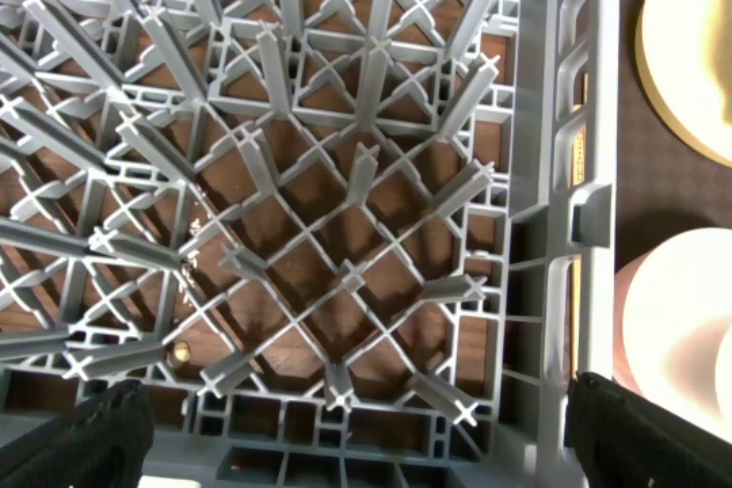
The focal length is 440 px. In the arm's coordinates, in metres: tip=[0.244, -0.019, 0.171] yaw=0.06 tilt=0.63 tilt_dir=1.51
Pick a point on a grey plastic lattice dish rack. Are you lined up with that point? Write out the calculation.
Grey plastic lattice dish rack: at (44, 94)
Going straight down, the gripper lands at: (327, 349)
Error right in the picture ~ -0.177 m
Error up in the picture ~ 0.152 m
Picture right, in the arm's axes = (cos(yaw), sin(yaw)) = (cos(0.06), sin(0.06)) = (0.998, 0.060)
Picture up, in the arm's axes = (-sin(yaw), cos(yaw)) = (-0.060, 0.998)
Move = error right * picture right + error up * picture up = -0.177 * (0.998, 0.060) + 0.152 * (-0.060, 0.998) = (-0.186, 0.141) m
Goal = tip + move = (0.244, -0.019) + (-0.186, 0.141) = (0.058, 0.122) m
Length of the move = sqrt((-0.186)**2 + 0.141**2) = 0.233 m
Lined up (within 0.02 m)? 0.233 >= 0.02, so no
